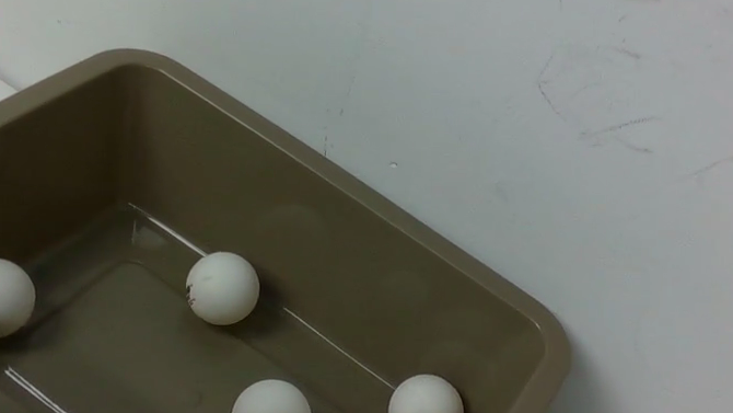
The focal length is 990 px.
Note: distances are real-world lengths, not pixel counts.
The segment joining the spot at <644, 331> and the spot at <432, 280> has a length of 11.2 cm.
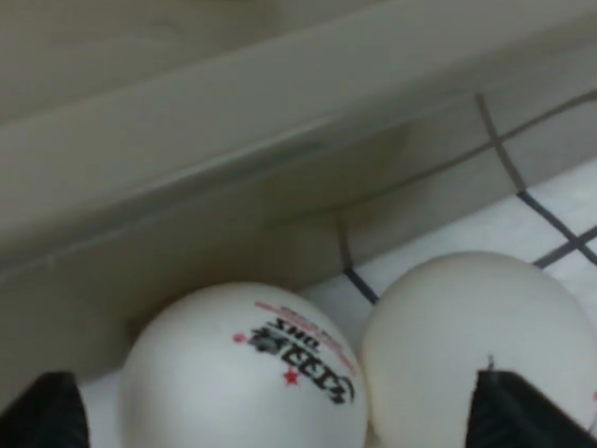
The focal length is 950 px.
The segment joining the spot at <336, 398> and the spot at <588, 232> has a length of 9.8 cm.
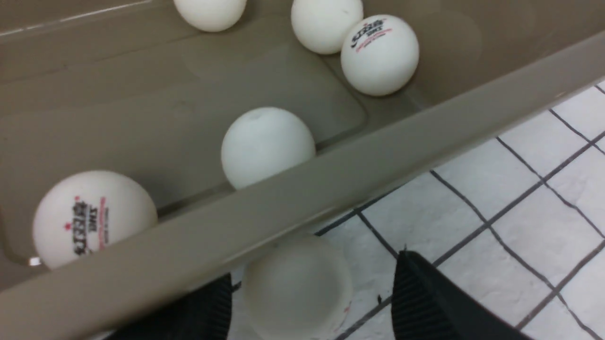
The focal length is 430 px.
The segment joining the spot at <552, 199> and the spot at <544, 277> has a length of 4.7 cm.
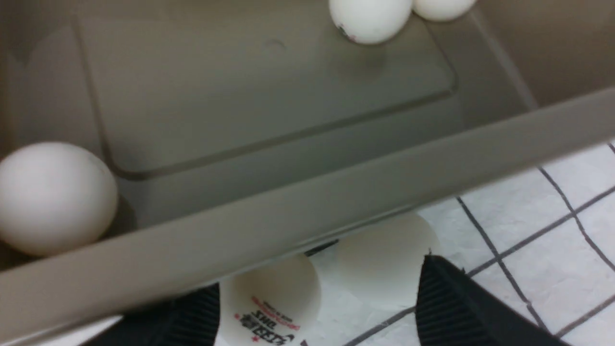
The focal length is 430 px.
The segment joining the spot at <310, 246> and the spot at <405, 280> has a length of 8.3 cm.
